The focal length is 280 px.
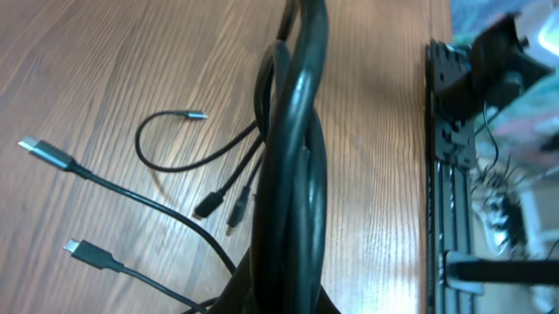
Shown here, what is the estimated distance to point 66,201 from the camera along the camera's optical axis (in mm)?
323

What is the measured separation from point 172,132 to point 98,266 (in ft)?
0.583

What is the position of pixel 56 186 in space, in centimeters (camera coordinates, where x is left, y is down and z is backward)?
(26.1, 3.4, -32.7)

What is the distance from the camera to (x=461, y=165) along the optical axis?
1.366 feet

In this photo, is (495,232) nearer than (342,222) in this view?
No

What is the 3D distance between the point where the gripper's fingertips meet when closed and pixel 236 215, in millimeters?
268

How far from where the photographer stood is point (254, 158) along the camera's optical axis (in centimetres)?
38.9

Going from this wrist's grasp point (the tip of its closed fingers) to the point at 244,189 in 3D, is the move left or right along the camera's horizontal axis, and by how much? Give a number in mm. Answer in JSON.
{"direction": "left", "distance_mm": 45}

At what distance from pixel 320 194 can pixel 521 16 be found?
1.325 feet

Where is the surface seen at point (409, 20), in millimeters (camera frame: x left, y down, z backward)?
(-254, -271, -555)

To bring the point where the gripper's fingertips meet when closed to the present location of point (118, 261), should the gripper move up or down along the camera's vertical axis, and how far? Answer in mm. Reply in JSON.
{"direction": "down", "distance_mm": 82}

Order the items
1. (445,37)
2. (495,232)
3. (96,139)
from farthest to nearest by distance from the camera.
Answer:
(495,232)
(445,37)
(96,139)

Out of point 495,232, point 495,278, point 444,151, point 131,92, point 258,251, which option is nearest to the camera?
point 258,251

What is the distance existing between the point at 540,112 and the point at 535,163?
378mm

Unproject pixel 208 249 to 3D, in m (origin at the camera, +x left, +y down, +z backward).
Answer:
(0.086, 0.109, -0.336)

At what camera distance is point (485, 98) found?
0.374 metres

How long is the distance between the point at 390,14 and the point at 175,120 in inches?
18.01

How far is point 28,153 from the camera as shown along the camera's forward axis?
1.095ft

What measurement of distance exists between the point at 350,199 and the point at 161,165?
256mm

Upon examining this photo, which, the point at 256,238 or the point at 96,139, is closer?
the point at 256,238

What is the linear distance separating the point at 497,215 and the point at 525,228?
0.137 meters

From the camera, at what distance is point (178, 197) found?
350mm

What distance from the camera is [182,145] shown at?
0.375 meters

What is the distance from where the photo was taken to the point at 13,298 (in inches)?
11.16

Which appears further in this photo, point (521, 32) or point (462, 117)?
point (462, 117)

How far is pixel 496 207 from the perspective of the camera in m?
1.461

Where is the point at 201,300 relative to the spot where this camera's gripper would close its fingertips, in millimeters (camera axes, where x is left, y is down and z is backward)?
(87, 126, -220)
